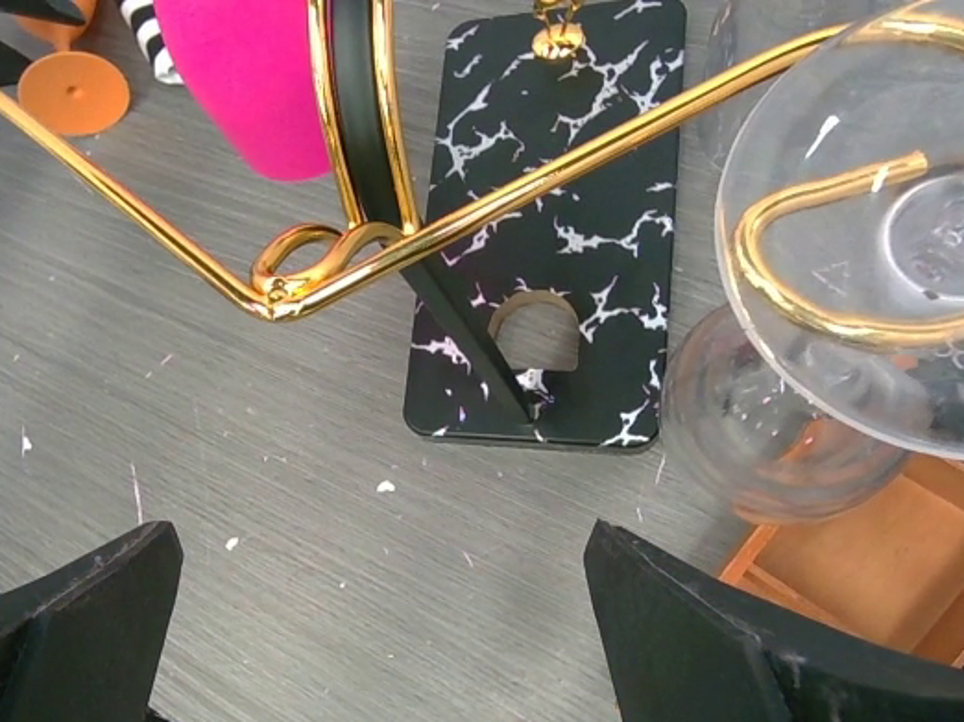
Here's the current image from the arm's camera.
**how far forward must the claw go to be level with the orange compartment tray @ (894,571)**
0.091 m.

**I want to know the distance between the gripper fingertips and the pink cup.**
0.209 m.

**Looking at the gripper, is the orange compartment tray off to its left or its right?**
Right.

